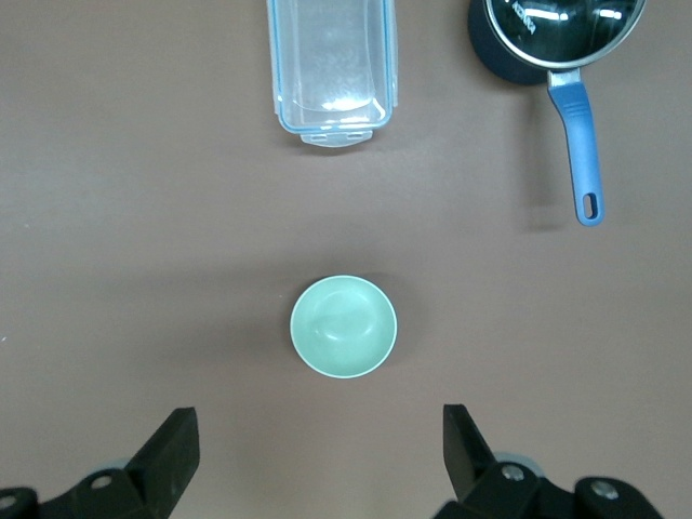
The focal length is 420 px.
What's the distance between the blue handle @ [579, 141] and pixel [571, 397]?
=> As the crow flies, the blue handle @ [579, 141] to pixel [571, 397] is 361 millimetres.
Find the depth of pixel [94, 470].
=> The distance from the camera to pixel [94, 470] is 618 millimetres.
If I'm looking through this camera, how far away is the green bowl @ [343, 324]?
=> The green bowl @ [343, 324] has a depth from the camera of 575 millimetres.
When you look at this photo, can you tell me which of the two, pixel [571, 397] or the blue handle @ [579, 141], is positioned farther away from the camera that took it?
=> Comparing the blue handle @ [579, 141] and pixel [571, 397], the more distant object is pixel [571, 397].
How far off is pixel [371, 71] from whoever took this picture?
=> Seen from the camera, pixel [371, 71] lies at a depth of 480 millimetres.
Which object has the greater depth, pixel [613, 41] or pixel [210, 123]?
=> Between pixel [613, 41] and pixel [210, 123], the more distant from the lens is pixel [210, 123].
